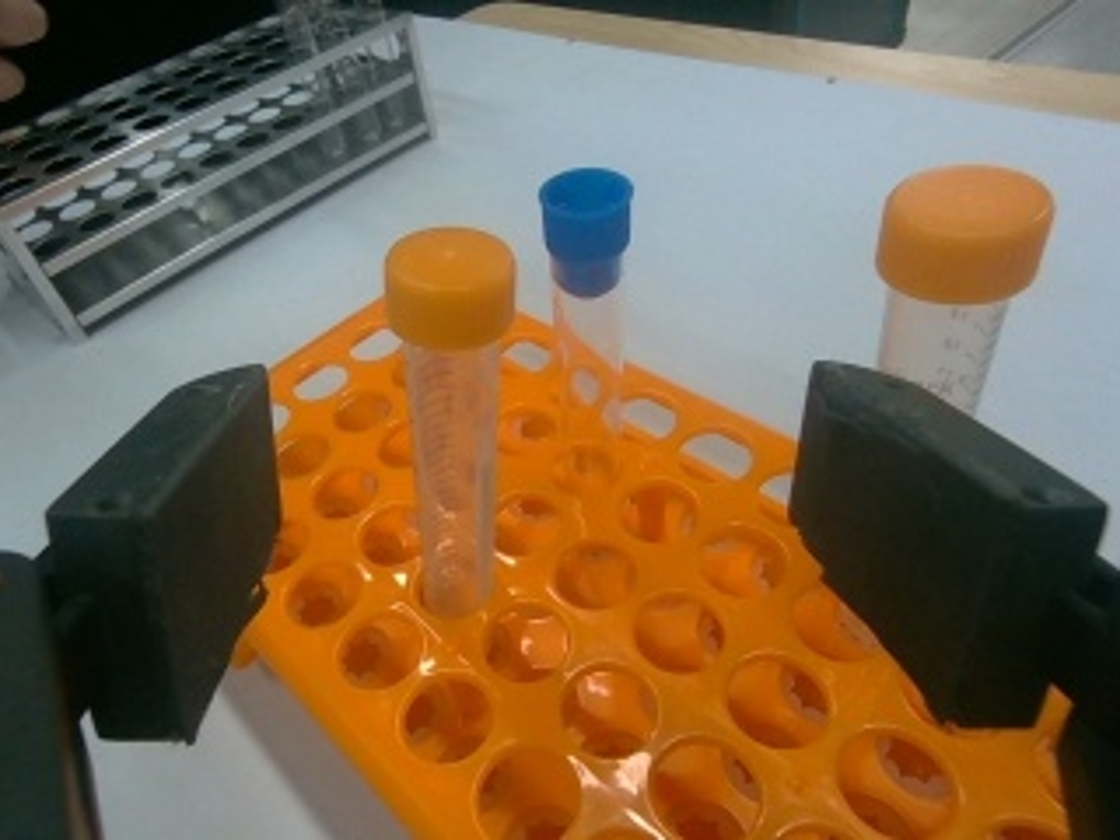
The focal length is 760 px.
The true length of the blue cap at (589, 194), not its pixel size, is 0.02 m.
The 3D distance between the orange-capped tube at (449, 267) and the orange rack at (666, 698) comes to 0.09 m.
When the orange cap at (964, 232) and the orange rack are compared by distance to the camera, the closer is the orange cap.
